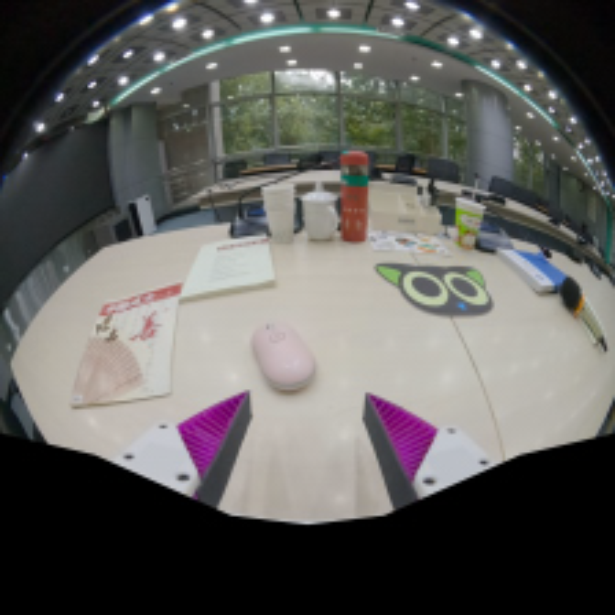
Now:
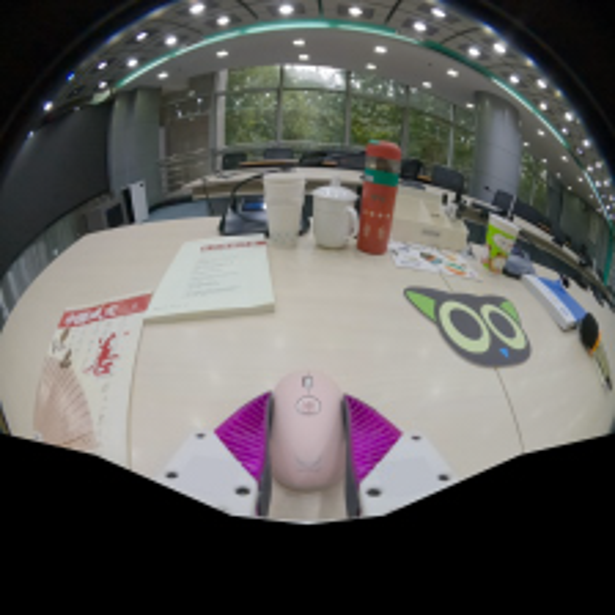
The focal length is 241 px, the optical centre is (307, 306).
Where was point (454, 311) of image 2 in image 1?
[417, 278]
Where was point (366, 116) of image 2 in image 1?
[361, 114]
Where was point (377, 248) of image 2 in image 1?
[357, 237]
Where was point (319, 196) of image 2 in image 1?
[307, 200]
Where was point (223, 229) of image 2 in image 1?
[233, 232]
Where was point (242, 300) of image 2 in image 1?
[252, 280]
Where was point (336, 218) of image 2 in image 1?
[320, 216]
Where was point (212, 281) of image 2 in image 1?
[229, 270]
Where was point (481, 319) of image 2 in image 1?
[442, 283]
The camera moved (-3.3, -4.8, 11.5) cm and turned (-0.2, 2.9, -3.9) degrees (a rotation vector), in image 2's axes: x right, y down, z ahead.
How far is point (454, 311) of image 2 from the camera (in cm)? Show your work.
Match in image 1: (417, 278)
Lens distortion: too large to triangulate
Depth by eye ≈ 31.4 cm
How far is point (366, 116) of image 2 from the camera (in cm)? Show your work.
Match in image 1: (361, 114)
Lens distortion: too large to triangulate
Depth by eye ≈ 370.3 cm
